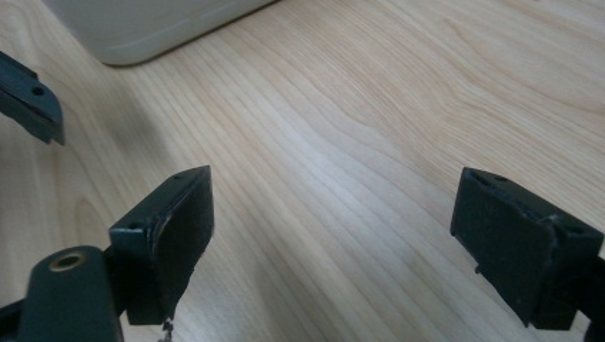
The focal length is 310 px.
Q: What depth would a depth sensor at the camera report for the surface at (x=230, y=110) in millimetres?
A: 165 mm
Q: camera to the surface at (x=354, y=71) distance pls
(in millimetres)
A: 174 mm
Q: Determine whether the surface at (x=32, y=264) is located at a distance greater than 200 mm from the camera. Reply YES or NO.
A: NO
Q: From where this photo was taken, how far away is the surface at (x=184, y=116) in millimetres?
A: 165 mm
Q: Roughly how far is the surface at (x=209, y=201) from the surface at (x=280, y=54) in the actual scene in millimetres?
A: 122 mm
